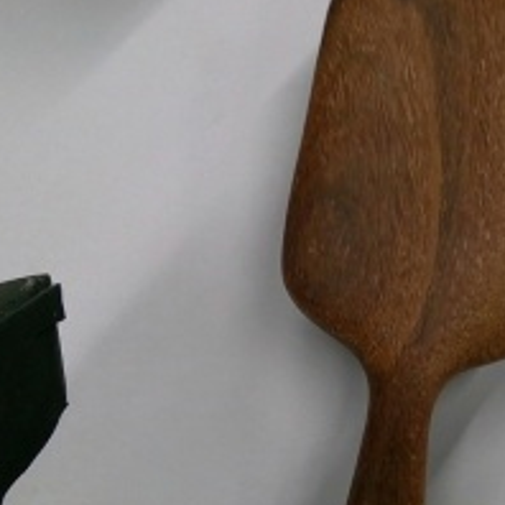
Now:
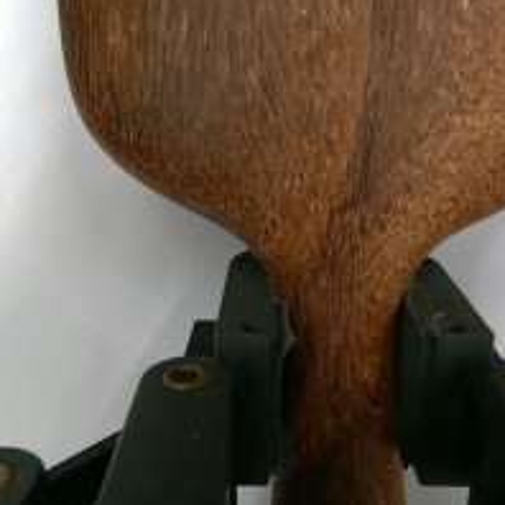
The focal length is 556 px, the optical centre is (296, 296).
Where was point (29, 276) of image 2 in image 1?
[217, 377]
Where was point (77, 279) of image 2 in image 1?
[245, 382]
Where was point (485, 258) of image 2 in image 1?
[498, 401]
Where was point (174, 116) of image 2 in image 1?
[329, 294]
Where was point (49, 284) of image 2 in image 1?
[228, 383]
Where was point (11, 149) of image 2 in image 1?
[221, 304]
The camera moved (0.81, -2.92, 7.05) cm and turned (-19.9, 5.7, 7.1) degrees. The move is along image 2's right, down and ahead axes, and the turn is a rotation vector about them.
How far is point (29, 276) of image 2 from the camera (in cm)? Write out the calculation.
Match in image 1: (217, 377)
Lens distortion: small
Corrected for the turn = (217, 377) rotated by (19.9, -5.7, -7.1) degrees = (157, 195)
Disparity in x = 157 - 29 = 128 px
Pixels from centre = 157 - 296 = -139 px
Depth = (focal length × move right - pixels from centre × move ahead) / disparity = (556 × 0.81 - (-139) × 7.05) / 128 = (450.36 - (-979.95)) / 128 = 1430.31 / 128 = 11.2 cm
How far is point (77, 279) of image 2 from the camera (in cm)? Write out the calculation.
Match in image 1: (245, 382)
Lens distortion: small
Corrected for the turn = (245, 382) rotated by (19.9, -5.7, -7.1) degrees = (187, 196)
Disparity in x = 187 - 77 = 110 px
Pixels from centre = 187 - 296 = -109 px
Depth = (focal length × move right - pixels from centre × move ahead) / disparity = (556 × 0.81 - (-109) × 7.05) / 110 = (450.36 - (-768.45)) / 110 = 1218.81 / 110 = 11.1 cm
